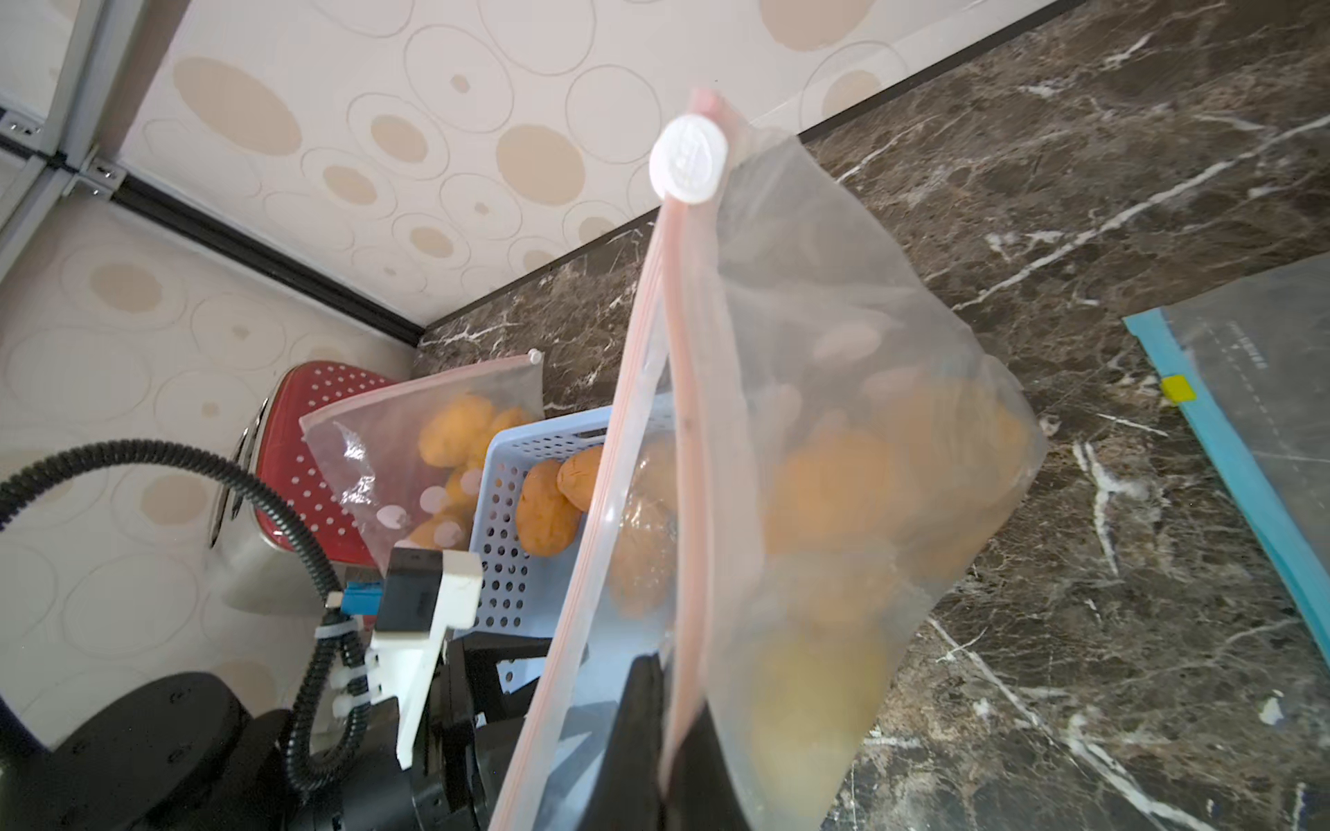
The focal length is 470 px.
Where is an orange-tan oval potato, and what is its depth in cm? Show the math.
Location: (547, 517)
Edges: (527, 475), (560, 551)
Apparent span = √((560 - 527)² + (551 - 475)²) = 83 px
Real span ≈ 7.6 cm
Distance = focal length × real span / apparent span = 470 × 7.6 / 83 = 43.0 cm
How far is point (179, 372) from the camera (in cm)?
59.5
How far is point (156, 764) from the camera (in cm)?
17.0
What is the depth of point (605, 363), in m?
0.527
